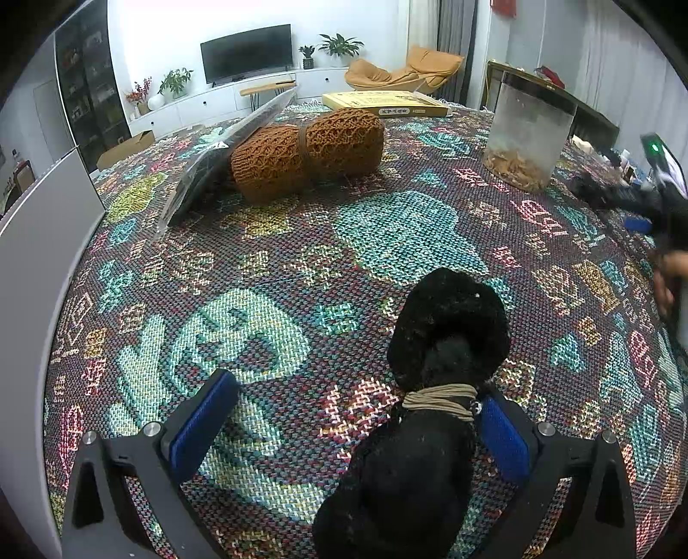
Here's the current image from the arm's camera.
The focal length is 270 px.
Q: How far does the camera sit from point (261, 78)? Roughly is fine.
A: Roughly 178 cm.
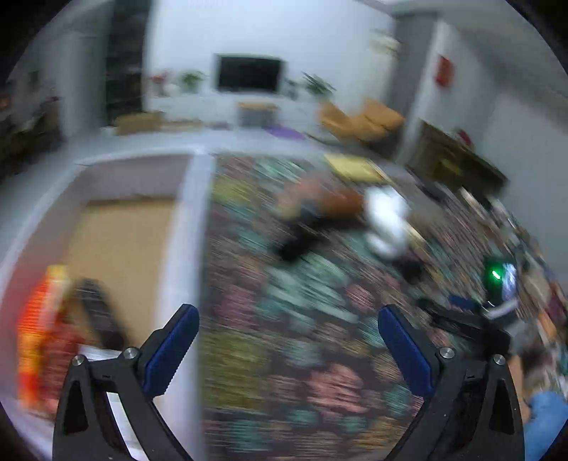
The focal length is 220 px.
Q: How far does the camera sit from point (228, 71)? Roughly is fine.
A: Roughly 205 cm.
